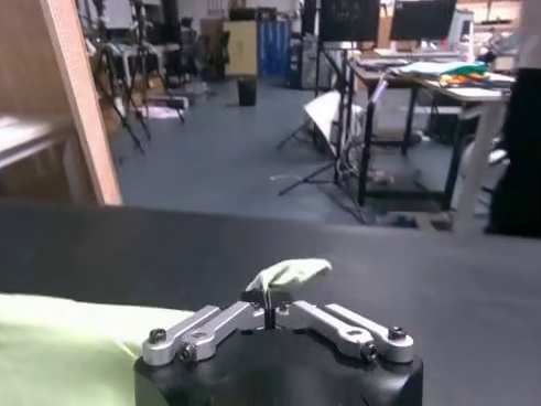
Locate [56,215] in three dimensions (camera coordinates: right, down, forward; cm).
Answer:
(-30.0, 1.8, 48.8)

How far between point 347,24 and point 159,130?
2.68 m

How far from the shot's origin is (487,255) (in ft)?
1.28

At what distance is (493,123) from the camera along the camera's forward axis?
130.5 centimetres

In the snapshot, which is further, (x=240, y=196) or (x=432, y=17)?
(x=432, y=17)

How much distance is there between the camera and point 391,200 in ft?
7.58

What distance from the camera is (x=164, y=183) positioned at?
105.08 inches

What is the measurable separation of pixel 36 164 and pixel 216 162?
1.77 m

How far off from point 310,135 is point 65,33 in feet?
9.60

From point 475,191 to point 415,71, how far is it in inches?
22.17

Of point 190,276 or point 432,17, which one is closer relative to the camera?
point 190,276

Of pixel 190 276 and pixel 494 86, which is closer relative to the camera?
pixel 190 276

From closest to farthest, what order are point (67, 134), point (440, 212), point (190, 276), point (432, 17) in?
point (190, 276) < point (67, 134) < point (440, 212) < point (432, 17)

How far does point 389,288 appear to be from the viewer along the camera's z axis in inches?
13.66

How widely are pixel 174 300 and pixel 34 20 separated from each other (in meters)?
1.35

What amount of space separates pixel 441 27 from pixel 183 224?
3.62 meters

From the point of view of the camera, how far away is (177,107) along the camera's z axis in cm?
478.4

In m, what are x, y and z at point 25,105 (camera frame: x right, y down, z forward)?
(-0.936, -0.373, 1.327)

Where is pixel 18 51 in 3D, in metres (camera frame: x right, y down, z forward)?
(-0.907, -0.544, 1.246)

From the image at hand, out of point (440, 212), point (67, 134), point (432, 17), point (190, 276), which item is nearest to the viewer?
point (190, 276)

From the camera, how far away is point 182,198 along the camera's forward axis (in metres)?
2.44

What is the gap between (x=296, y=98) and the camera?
541.2 centimetres

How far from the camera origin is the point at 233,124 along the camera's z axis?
4183 millimetres
